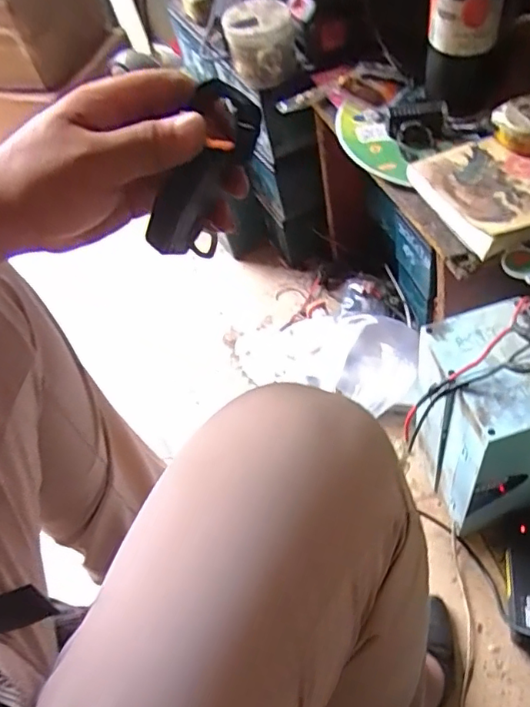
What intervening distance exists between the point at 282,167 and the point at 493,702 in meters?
0.798

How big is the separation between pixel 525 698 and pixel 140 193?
24.48 inches

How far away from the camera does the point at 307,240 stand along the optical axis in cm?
94.9

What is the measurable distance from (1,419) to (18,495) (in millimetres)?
59

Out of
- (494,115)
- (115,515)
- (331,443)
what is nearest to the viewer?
(331,443)

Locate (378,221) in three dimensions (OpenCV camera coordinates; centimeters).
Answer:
(19.0, -19.1, 84.9)

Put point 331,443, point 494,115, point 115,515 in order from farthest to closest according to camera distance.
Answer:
point 494,115 > point 115,515 > point 331,443

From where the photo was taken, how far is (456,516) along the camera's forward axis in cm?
61.0

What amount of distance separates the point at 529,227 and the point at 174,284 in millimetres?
670

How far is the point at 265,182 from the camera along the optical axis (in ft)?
3.014

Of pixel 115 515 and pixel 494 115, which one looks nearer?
pixel 115 515

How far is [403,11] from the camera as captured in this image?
27.17 inches

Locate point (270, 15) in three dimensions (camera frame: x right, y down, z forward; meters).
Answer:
(0.025, -0.397, 0.749)

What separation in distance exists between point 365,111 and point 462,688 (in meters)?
0.718

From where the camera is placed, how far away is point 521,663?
51.7 cm

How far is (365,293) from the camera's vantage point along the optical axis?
888 millimetres

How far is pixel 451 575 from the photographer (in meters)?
0.604

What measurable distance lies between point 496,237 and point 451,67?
264 mm

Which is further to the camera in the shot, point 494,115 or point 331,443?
point 494,115

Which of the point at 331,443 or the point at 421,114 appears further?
the point at 421,114

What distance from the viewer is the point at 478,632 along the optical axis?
54.9cm

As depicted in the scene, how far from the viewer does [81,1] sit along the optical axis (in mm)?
1300

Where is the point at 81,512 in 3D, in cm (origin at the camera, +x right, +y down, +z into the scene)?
(-16.6, 16.0, 52.9)
